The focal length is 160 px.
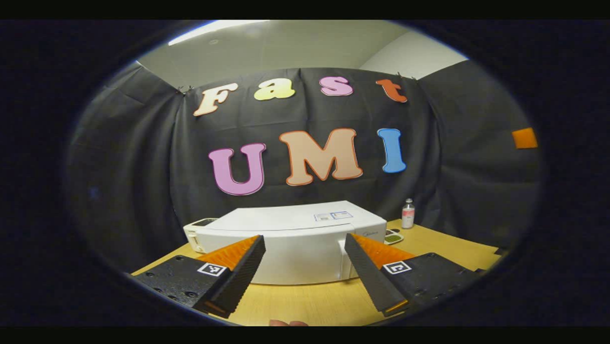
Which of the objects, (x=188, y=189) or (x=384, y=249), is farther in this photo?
(x=188, y=189)

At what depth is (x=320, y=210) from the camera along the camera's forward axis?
454 mm

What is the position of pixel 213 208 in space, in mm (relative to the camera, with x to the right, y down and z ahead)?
(-478, 213, 713)

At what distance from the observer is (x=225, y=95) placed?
2.354 ft

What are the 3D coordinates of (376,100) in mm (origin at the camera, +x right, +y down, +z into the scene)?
(400, -451, 745)

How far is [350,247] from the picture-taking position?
142 millimetres

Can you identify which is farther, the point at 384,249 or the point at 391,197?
the point at 391,197

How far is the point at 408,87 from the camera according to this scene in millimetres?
759

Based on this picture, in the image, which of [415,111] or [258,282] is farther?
[415,111]

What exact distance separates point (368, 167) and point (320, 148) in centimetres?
26.4

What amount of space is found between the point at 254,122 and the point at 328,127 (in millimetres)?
361

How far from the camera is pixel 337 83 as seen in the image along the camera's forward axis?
749mm

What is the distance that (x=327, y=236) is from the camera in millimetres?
282

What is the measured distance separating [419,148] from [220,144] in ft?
3.54

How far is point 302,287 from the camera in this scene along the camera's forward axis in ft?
0.97

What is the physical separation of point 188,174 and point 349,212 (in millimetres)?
818

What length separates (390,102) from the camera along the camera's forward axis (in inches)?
29.48
